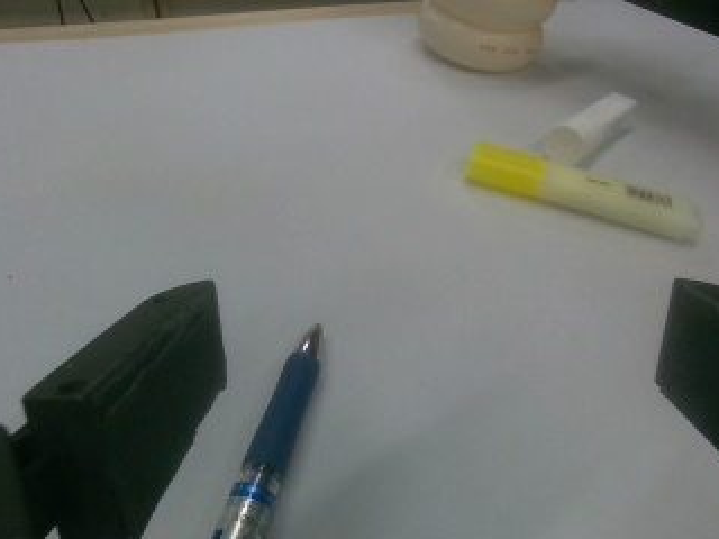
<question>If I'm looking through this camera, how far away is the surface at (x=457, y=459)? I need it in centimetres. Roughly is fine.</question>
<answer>about 15 cm</answer>
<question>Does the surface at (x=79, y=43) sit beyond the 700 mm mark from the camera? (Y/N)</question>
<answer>N</answer>
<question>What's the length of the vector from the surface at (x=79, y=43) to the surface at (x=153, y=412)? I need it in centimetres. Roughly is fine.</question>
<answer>about 37 cm</answer>
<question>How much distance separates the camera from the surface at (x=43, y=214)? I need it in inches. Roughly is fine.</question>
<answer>about 9 in</answer>
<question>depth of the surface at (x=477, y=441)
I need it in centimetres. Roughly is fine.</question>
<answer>about 15 cm</answer>
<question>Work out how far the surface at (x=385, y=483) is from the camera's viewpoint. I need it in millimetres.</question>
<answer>about 143 mm</answer>
